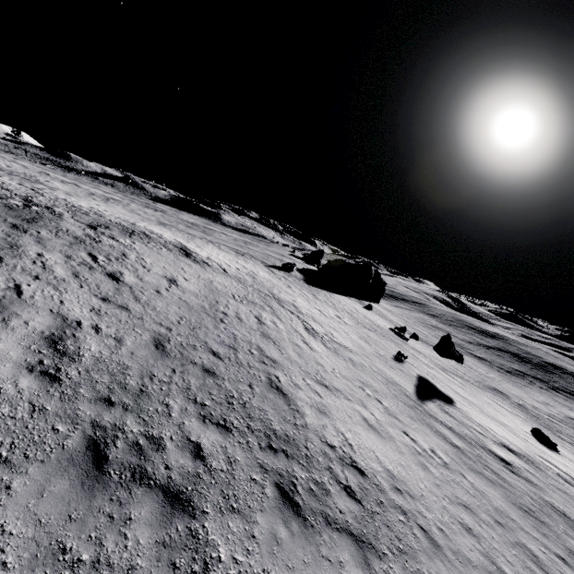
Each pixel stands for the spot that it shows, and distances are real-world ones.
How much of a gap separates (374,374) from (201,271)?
12.8m

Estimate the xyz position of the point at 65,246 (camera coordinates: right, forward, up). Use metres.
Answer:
(-9.98, 13.36, 1.79)

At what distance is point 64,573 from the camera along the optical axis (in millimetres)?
4000

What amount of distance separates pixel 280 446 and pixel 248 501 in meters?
1.92

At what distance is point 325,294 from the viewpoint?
38363 millimetres

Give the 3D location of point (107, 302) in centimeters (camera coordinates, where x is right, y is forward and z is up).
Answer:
(-634, 1042, -56)

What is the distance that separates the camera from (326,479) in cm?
756

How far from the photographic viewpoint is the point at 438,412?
17.5 m

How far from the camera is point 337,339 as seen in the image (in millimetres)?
21058

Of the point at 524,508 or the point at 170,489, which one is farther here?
the point at 524,508

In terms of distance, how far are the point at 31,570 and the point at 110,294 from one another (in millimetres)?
8508

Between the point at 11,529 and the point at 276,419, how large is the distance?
19.3ft

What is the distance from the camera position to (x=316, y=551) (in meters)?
5.76

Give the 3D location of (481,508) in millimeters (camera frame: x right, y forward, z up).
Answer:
(6534, 9824, -7448)

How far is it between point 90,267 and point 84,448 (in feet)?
29.5

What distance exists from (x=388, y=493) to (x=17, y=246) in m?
15.3

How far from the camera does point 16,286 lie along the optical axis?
8.75m

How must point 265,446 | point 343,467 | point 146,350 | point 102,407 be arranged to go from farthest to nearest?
point 146,350 → point 343,467 → point 265,446 → point 102,407

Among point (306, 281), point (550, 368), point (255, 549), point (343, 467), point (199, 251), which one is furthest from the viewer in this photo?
point (550, 368)

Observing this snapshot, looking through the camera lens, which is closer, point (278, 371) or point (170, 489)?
point (170, 489)

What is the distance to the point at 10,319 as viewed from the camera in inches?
296

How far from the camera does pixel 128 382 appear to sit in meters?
7.50

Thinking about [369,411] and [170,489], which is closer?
[170,489]
